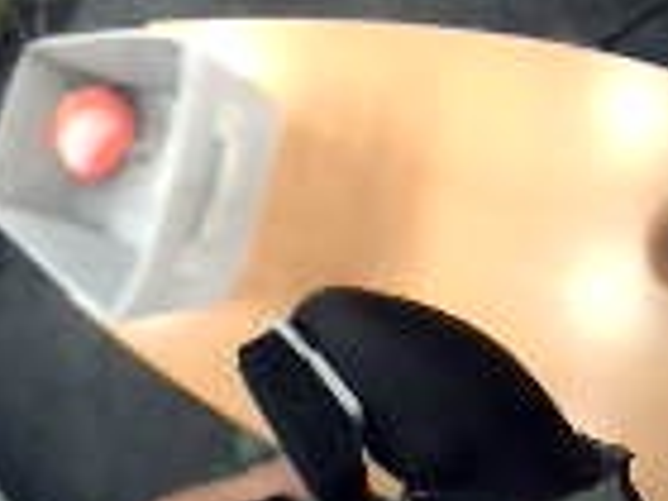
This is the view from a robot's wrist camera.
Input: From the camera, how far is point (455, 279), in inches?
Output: Roughly 13.8 inches from the viewpoint.
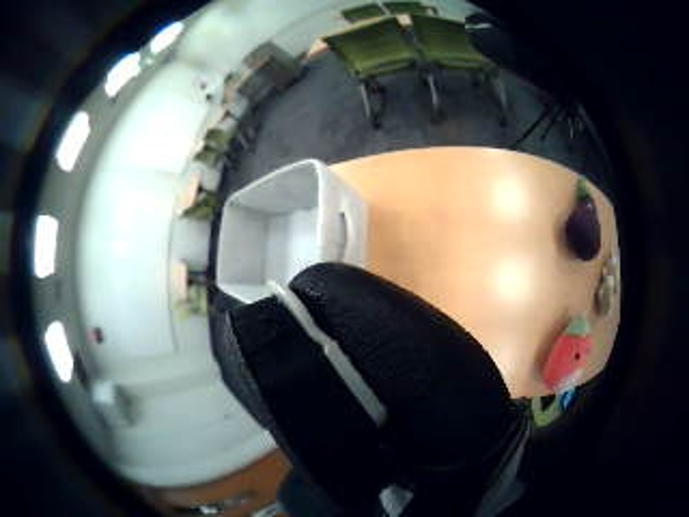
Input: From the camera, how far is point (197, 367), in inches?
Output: Roughly 79.4 inches from the viewpoint.
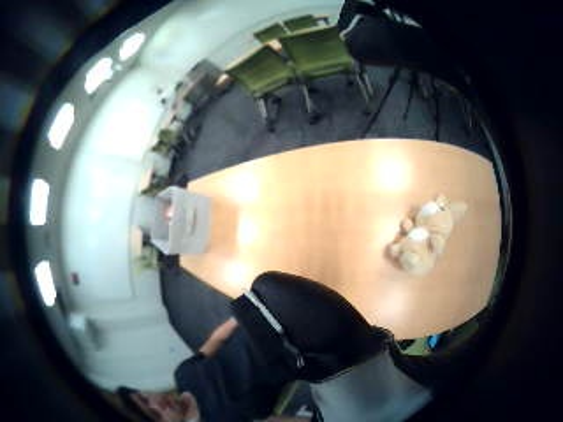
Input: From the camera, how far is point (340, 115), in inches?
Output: Roughly 38.3 inches from the viewpoint.
